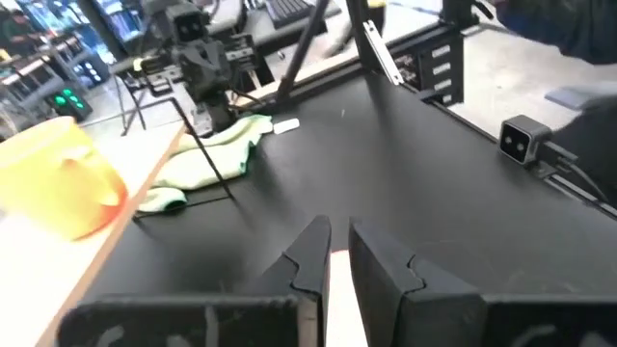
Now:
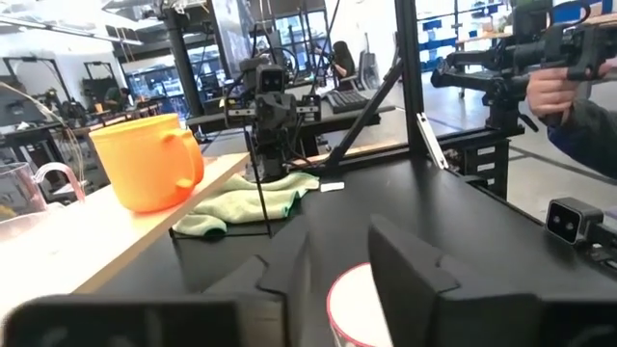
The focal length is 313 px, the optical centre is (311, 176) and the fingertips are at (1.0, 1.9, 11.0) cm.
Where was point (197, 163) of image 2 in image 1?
[113, 181]
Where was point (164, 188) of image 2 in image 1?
[89, 211]
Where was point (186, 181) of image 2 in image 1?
[110, 200]
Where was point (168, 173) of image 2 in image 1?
[85, 195]
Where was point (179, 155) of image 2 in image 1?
[89, 177]
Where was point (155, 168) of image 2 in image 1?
[68, 193]
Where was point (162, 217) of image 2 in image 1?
[106, 232]
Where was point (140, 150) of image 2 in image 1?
[40, 182]
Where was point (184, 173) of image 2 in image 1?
[104, 193]
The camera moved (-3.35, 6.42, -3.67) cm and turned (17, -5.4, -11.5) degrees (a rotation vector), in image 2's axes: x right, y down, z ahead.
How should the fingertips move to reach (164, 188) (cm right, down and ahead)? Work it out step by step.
Same point in image 1: (89, 211)
Lens distortion: small
With the camera's turn undone = (89, 211) rotated by (-17, 5.4, 11.5) degrees = (108, 261)
Shift in y = 261 − 188 = 73 px
Pixels from centre = 261 − 176 = 85 px
Depth = (focal length × move down − pixels from centre × move ahead) / shift = (313 × 6.42 − 85 × (-3.67)) / 73 = (2009.46 − (-311.95)) / 73 = 2321.41 / 73 = 31.8 cm
Right of the camera = (x − centre x) × depth / focal length = (164 − 311) × 31.8 / 313 = -14.9 cm
Down from the camera = (y − centre y) × depth / focal length = (188 − 176) × 31.8 / 313 = 1.2 cm
Offset = (right, down, depth) − fingertips = (-14.9, 1.2, 31.8) − (1.0, 1.9, 11.0) = (-15.9, -0.7, 20.8) cm
Between the fingers? no
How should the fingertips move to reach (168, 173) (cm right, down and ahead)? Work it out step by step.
Same point in image 1: (85, 195)
Lens distortion: small
With the camera's turn undone = (85, 195) rotated by (-17, 5.4, 11.5) degrees = (111, 245)
Shift in y = 245 − 173 = 72 px
Pixels from centre = 245 − 176 = 69 px
Depth = (focal length × move down − pixels from centre × move ahead) / shift = (313 × 6.42 − 69 × (-3.67)) / 72 = (2009.46 − (-253.23)) / 72 = 2262.69 / 72 = 31.4 cm
Right of the camera = (x − centre x) × depth / focal length = (168 − 311) × 31.4 / 313 = -14.3 cm
Down from the camera = (y − centre y) × depth / focal length = (173 − 176) × 31.4 / 313 = -0.3 cm
Offset = (right, down, depth) − fingertips = (-14.3, -0.3, 31.4) − (1.0, 1.9, 11.0) = (-15.3, -2.2, 20.4) cm
Between the fingers? no
